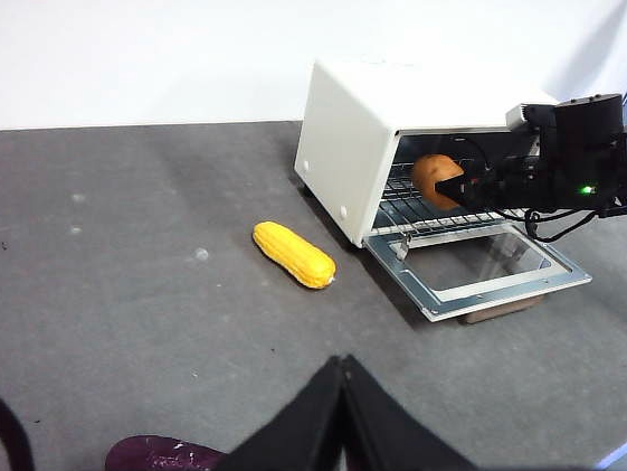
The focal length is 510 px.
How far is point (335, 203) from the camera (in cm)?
69.6
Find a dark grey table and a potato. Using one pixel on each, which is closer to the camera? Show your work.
Dark grey table: at (122, 291), depth ~ 55.3 cm
Potato: at (434, 180), depth ~ 69.5 cm
Compare the depths: 55.3 < 69.5
Closer: dark grey table
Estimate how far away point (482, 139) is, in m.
0.823
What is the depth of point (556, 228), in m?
0.896
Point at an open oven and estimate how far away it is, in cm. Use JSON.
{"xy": [355, 134], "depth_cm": 62.8}
